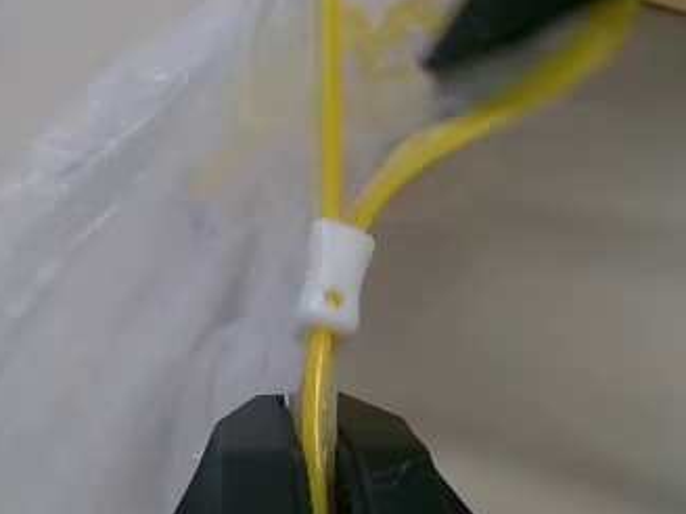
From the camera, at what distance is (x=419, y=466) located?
7.6 cm

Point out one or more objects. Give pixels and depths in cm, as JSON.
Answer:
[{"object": "white slider", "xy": [331, 281], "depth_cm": 9.3}]

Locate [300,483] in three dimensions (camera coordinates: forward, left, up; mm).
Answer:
(72, 4, -20)

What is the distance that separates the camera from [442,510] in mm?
72

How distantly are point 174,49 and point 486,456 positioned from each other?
0.562ft

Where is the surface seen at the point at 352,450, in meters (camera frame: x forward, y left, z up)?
(0.078, -0.001, -0.018)

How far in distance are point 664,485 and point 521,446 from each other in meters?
0.02

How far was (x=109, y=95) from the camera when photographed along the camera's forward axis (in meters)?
0.26

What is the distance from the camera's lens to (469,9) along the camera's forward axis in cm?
12.3

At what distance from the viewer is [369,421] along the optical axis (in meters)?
0.08

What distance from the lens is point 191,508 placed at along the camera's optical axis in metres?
0.07

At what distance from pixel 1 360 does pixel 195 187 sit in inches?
2.67

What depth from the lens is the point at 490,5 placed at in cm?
12.0

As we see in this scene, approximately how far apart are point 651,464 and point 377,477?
3.24 inches

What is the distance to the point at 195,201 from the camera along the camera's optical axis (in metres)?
0.21
